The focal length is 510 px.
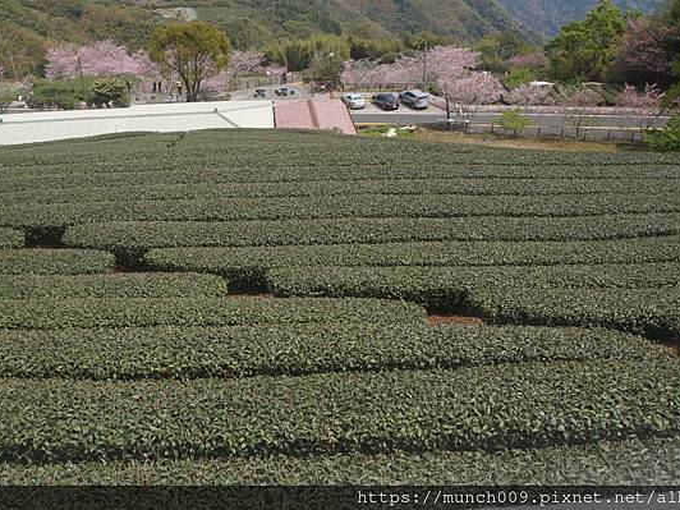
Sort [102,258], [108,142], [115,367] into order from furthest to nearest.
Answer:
[108,142] → [102,258] → [115,367]

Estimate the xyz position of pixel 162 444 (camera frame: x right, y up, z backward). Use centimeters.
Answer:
(-217, -231, -616)

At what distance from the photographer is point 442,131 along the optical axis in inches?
1290

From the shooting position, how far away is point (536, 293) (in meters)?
9.84

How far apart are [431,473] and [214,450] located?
2.63 m

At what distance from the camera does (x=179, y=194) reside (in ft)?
50.9

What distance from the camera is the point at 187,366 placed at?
304 inches

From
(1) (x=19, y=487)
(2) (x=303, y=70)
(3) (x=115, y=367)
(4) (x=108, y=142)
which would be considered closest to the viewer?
(1) (x=19, y=487)

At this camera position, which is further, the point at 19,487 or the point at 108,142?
the point at 108,142

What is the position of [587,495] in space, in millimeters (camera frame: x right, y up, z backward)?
(2841, -2761, -5835)

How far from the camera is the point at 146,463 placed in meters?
6.11

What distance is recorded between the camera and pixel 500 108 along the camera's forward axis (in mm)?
40540

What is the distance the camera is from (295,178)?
662 inches

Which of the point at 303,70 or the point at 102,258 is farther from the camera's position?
the point at 303,70

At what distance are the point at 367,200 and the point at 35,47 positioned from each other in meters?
85.6

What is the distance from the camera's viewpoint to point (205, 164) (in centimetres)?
1845

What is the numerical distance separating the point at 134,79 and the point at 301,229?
6031 cm

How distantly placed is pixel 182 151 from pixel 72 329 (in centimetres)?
1255

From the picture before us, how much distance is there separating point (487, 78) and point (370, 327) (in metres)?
34.2

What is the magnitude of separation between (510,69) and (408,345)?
61796 millimetres

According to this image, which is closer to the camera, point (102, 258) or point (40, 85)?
point (102, 258)

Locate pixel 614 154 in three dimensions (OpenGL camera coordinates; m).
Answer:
(10.36, 3.82, -19.20)

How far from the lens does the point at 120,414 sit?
6499 millimetres
